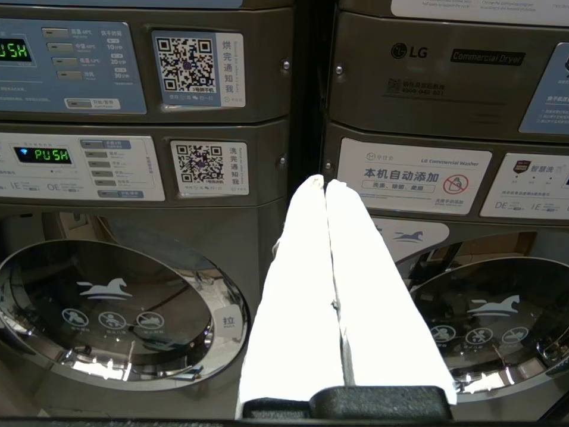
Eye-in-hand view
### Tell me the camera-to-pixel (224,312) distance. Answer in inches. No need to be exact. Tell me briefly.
Pixel (224,312) has a depth from the camera of 30 inches.

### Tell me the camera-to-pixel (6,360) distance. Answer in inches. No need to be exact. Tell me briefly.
Pixel (6,360) has a depth from the camera of 37 inches.

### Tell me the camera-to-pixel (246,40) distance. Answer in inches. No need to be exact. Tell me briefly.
Pixel (246,40) has a depth from the camera of 17 inches.

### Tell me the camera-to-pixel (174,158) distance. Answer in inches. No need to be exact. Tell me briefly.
Pixel (174,158) has a depth from the camera of 21 inches.

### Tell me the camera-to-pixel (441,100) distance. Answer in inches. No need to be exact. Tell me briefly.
Pixel (441,100) has a depth from the camera of 18 inches.

